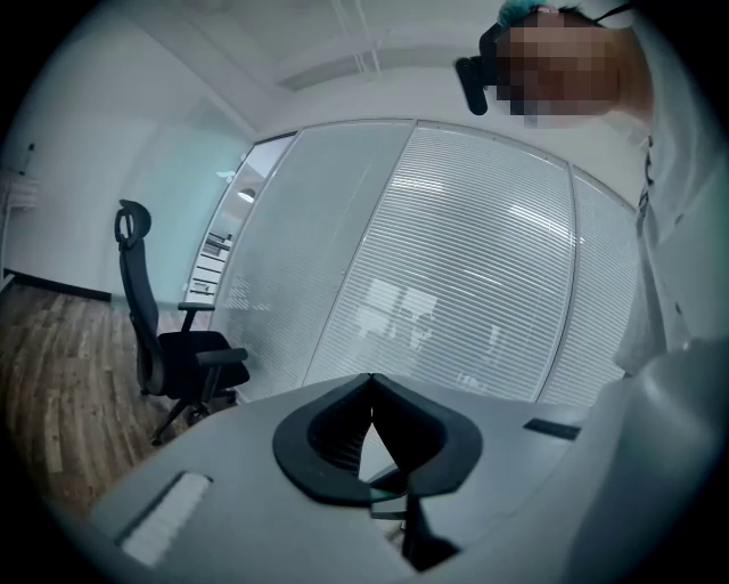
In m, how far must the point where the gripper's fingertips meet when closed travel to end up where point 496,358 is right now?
0.791

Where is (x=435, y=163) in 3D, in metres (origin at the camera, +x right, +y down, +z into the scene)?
(0.411, -0.740, 0.836)

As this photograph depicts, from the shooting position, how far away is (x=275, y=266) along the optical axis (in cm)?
108.0

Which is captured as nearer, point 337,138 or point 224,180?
point 337,138

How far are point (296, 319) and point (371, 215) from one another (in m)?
0.737

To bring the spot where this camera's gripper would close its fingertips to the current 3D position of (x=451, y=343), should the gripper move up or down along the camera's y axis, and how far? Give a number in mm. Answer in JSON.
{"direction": "down", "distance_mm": 182}

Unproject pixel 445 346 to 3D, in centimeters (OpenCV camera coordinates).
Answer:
(35.1, 24.6, 69.2)

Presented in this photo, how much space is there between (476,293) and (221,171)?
2.831 meters

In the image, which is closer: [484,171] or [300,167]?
[484,171]

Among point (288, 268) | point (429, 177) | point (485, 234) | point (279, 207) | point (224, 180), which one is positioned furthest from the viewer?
point (224, 180)

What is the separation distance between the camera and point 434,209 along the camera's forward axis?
803 millimetres

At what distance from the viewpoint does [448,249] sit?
755 mm

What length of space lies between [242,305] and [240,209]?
5.381 feet

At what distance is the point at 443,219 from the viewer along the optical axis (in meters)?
0.781

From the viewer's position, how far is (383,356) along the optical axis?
770mm

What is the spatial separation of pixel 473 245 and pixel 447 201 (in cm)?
27.5

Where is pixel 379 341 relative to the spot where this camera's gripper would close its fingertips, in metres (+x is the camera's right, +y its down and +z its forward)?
(0.060, 0.190, 0.677)

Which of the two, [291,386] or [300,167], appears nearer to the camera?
[291,386]

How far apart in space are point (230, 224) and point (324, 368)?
7.861 feet

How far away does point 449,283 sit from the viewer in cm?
73.2

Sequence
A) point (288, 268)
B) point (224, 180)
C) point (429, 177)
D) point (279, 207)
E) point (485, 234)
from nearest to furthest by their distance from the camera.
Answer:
1. point (485, 234)
2. point (429, 177)
3. point (288, 268)
4. point (279, 207)
5. point (224, 180)

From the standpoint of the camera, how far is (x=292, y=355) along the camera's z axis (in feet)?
3.063

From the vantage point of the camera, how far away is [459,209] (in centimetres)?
76.2

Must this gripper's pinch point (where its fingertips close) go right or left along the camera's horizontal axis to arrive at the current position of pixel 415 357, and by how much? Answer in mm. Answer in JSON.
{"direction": "right", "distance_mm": 214}

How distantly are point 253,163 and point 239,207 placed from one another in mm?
651

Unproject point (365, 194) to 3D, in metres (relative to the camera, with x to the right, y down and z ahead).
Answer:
(-0.002, -0.566, 0.944)

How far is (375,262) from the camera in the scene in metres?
0.857
